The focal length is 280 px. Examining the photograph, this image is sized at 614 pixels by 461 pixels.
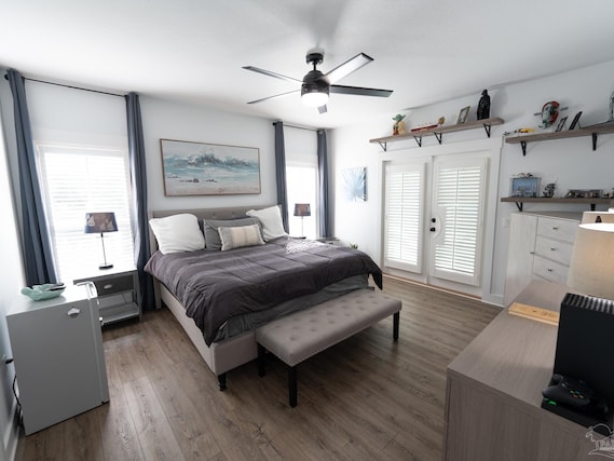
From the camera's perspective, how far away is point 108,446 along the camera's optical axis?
65.7 inches

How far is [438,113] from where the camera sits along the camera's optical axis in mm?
3911

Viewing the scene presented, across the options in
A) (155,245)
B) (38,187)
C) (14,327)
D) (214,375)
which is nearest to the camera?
(14,327)

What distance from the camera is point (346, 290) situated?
2905mm

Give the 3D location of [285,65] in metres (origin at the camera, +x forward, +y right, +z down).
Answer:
(2.64, -0.21, -1.55)

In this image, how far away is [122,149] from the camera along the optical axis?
10.9ft

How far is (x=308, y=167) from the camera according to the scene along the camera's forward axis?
5361 millimetres

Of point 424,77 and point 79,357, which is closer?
point 79,357

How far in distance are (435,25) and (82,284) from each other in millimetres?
3313

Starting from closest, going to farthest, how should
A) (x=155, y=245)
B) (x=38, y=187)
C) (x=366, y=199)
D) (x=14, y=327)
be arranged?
(x=14, y=327), (x=38, y=187), (x=155, y=245), (x=366, y=199)

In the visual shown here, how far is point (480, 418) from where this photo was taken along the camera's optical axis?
1037 millimetres

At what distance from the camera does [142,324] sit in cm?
317

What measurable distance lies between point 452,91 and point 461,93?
0.17m

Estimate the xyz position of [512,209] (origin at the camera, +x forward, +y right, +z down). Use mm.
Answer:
(3433, 2449, -246)

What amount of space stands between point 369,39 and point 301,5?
67cm

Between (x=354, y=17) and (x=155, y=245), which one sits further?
(x=155, y=245)

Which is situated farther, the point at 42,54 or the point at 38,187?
the point at 38,187

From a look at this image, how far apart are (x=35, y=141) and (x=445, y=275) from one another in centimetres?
520

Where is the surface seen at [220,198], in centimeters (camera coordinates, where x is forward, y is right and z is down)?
(421, -130, -49)

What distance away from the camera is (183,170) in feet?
12.5

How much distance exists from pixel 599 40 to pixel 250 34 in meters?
2.77

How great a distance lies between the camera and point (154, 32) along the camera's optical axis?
2.06 metres

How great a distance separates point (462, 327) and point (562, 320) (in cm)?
243
